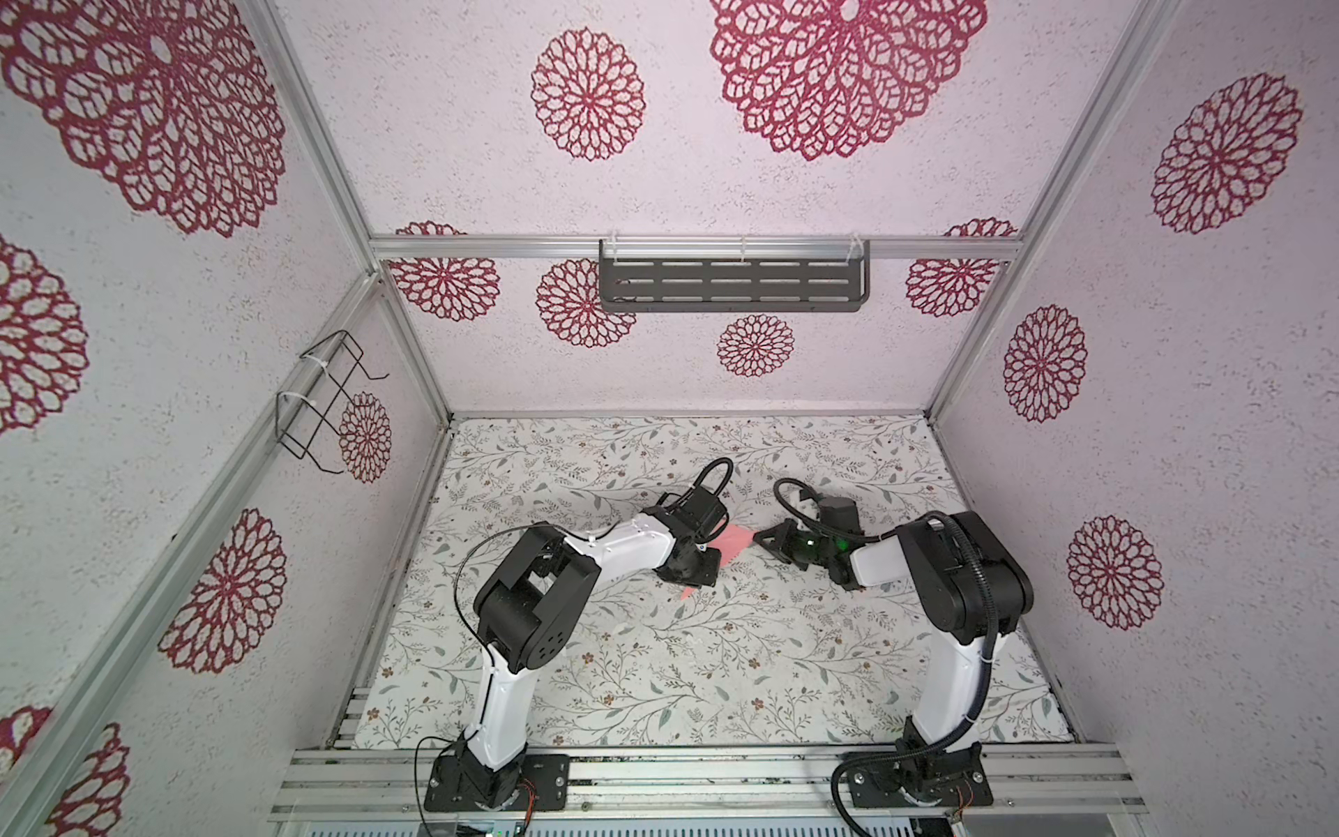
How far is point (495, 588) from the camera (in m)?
0.546
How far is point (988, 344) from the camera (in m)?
1.091
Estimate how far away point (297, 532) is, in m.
0.794
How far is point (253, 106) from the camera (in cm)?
70.4
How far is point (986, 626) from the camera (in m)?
0.571
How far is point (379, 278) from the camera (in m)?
0.964
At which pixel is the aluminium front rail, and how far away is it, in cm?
(341, 784), 76.6 cm
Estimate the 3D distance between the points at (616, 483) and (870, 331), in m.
0.636
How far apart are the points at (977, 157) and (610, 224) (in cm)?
62.0
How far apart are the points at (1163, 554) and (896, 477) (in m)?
0.461
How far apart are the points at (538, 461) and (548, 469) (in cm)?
3.8
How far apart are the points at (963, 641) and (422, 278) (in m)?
1.062
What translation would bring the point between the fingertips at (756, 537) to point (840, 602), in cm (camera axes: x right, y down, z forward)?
14.0, 10.8, -8.0
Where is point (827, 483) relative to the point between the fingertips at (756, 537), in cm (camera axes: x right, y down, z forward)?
16.9, -10.2, 9.4
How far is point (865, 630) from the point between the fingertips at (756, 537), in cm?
25.4
